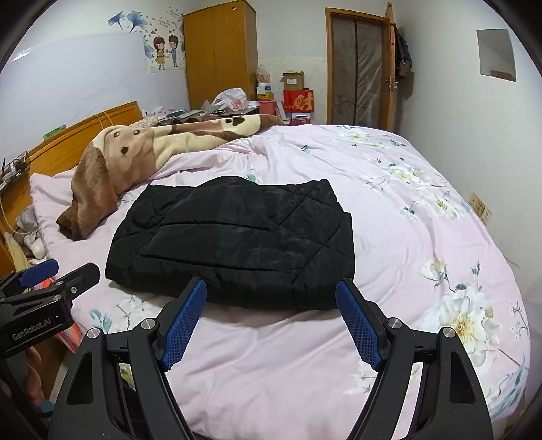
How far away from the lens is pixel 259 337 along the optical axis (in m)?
0.294

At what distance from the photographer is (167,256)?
322mm

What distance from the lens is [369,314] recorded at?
81 millimetres

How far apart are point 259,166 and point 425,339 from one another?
0.755 meters

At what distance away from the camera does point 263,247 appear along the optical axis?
0.329 metres

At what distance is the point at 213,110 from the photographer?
188.4cm

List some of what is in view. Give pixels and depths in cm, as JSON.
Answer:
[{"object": "wardrobe", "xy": [217, 54], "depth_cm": 177.8}, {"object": "door", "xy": [359, 64], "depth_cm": 215.3}]

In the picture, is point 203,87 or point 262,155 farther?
point 203,87

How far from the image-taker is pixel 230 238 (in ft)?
1.100

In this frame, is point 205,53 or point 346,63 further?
point 346,63

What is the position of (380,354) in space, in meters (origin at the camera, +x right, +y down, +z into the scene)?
(0.043, 0.050, 0.061)

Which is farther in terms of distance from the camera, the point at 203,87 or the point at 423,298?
the point at 203,87

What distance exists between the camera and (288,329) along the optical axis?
0.985 ft

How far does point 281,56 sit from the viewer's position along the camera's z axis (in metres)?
2.111

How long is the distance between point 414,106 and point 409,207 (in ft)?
7.076

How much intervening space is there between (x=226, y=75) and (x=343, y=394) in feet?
8.956

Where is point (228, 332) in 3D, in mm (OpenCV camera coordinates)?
(-68, 174, 303)

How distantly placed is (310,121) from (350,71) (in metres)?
1.076
